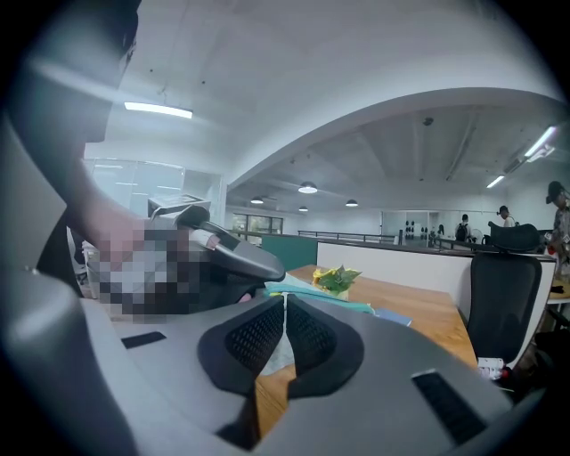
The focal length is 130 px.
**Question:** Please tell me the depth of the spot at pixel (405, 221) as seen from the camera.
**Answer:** The camera is 4.338 m from the spot at pixel (405, 221).

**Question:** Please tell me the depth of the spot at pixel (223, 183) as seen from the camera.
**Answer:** The camera is 3.088 m from the spot at pixel (223, 183).

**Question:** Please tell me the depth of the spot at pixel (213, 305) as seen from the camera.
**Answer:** The camera is 0.112 m from the spot at pixel (213, 305).

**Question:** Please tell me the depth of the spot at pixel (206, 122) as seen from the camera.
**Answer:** The camera is 2.132 m from the spot at pixel (206, 122).

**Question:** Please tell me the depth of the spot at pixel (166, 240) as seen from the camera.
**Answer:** The camera is 0.095 m from the spot at pixel (166, 240).

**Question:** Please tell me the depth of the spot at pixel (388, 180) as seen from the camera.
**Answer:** The camera is 4.290 m from the spot at pixel (388, 180).

